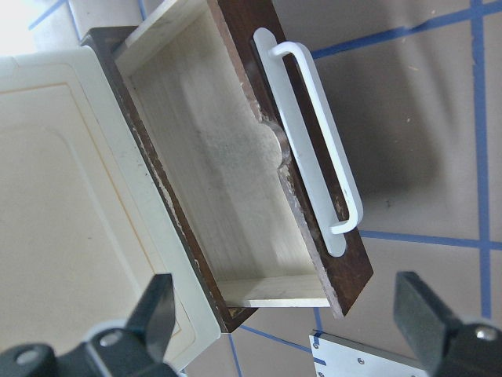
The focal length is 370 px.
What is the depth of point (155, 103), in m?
0.44
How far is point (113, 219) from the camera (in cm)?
33.8
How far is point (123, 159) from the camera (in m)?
0.36
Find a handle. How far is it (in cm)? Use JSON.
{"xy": [271, 53], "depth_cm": 29.5}
